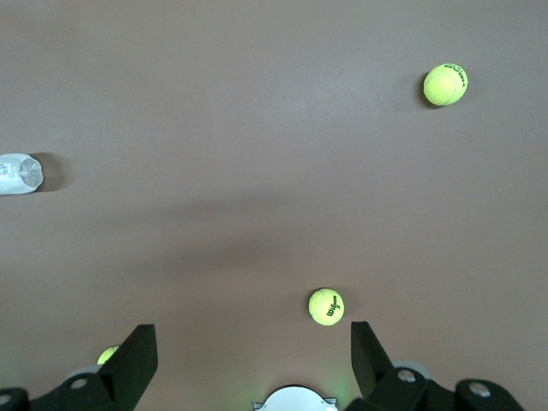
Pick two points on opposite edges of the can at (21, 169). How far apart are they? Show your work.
Real size ≈ 7.5 cm
Endpoints: (21, 153), (21, 193)
Size in pixels = 193 - 153 = 40 px
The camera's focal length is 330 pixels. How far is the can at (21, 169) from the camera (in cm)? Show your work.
Depth = focal length * real size / size in pixels = 330 * 7.5 / 40 = 61.9 cm
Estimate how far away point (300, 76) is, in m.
0.591
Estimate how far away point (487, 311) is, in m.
0.673
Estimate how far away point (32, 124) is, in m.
0.628
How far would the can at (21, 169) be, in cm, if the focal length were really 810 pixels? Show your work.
Depth = focal length * real size / size in pixels = 810 * 7.5 / 40 = 151.9 cm
